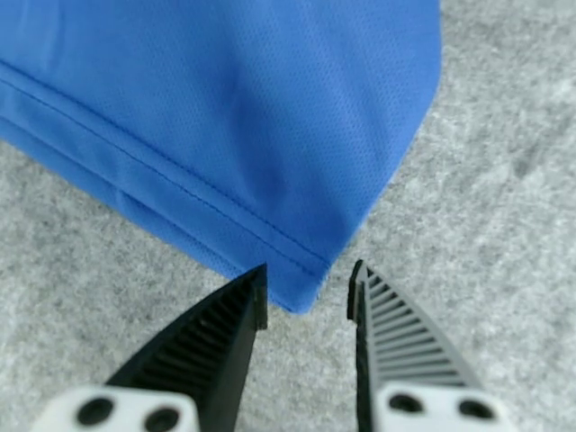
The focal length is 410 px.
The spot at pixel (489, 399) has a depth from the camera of 7cm.
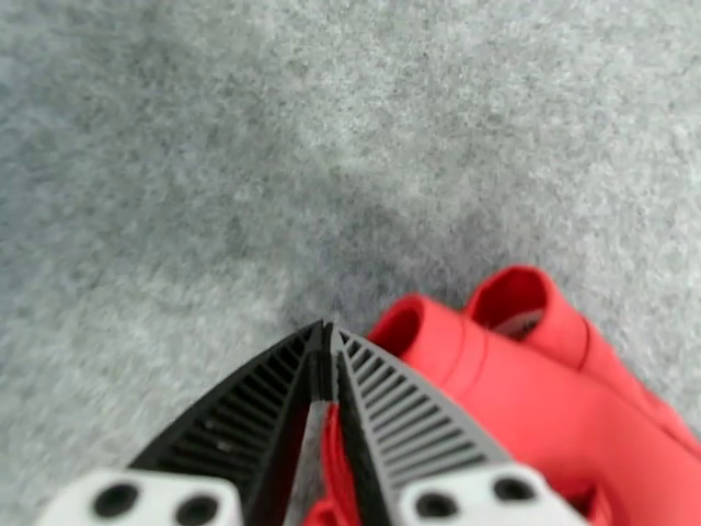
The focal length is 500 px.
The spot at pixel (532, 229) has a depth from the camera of 18cm.
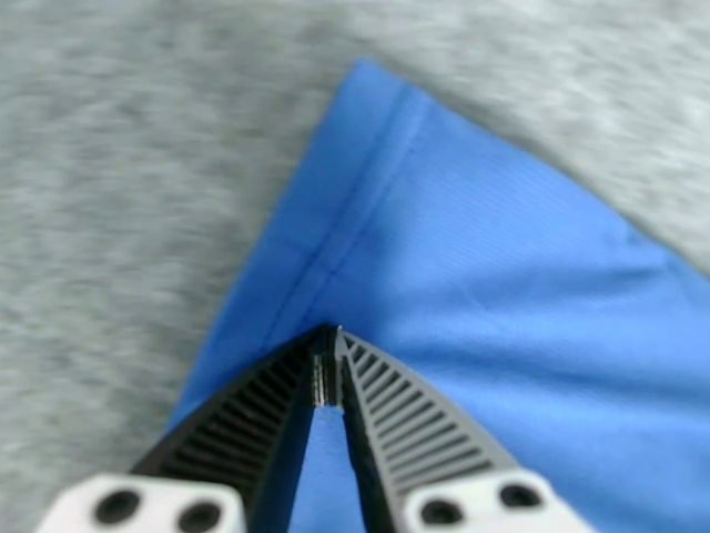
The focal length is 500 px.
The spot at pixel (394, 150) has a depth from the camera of 12cm.
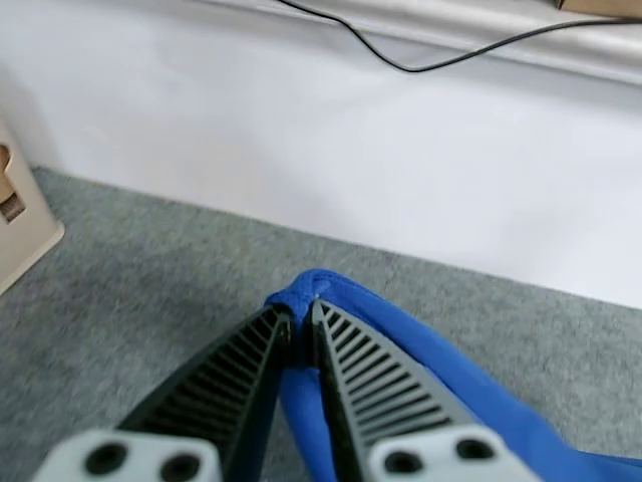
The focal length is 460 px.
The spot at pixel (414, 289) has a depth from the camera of 45cm.
